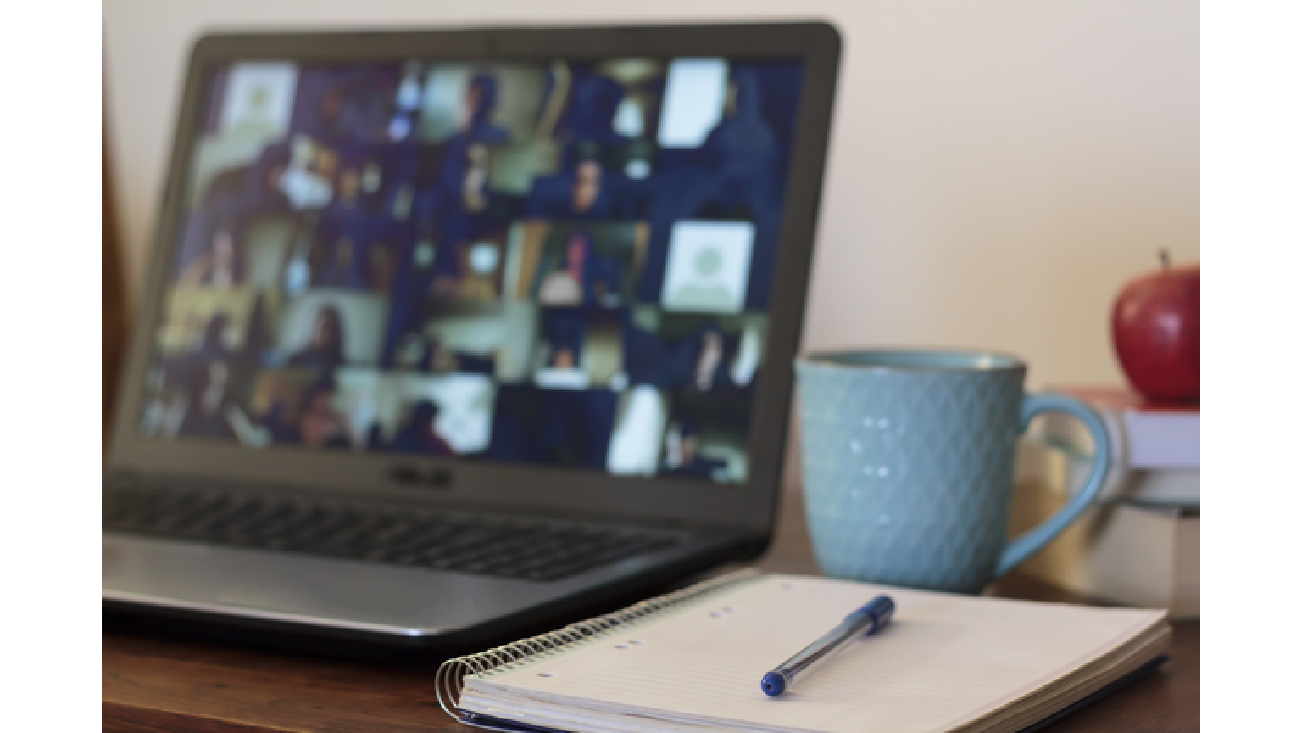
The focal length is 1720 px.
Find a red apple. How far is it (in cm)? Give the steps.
Position in the image: (1160, 331)
Edge pixels: (1162, 253), (1162, 399)
Size in the image = 399 - 253 = 146 px
Real size ~ 6.8 cm
Depth = focal length * real size / size in the image = 1720 * 6.8 / 146 = 80.1 cm
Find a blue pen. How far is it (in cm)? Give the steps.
Position in the image: (829, 643)
Edge pixels: (763, 689), (894, 601)
Size in the image = sqrt((894 - 763)**2 + (689 - 601)**2) = 158 px
Real size ~ 5.8 cm
Depth = focal length * real size / size in the image = 1720 * 5.8 / 158 = 63.1 cm
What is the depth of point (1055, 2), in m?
0.971
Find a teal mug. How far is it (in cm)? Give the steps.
Position in the image: (924, 464)
Edge pixels: (802, 447), (1101, 487)
Size in the image = sqrt((1101 - 802)**2 + (487 - 447)**2) = 302 px
Real size ~ 13.3 cm
Depth = focal length * real size / size in the image = 1720 * 13.3 / 302 = 75.7 cm
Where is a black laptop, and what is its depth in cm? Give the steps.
Position in the image: (468, 324)
Edge pixels: (107, 523), (829, 116)
Size in the image = sqrt((829 - 107)**2 + (523 - 116)**2) = 829 px
Real size ~ 43.0 cm
Depth = focal length * real size / size in the image = 1720 * 43.0 / 829 = 89.2 cm
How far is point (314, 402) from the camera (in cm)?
92.9
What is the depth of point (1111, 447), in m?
0.757
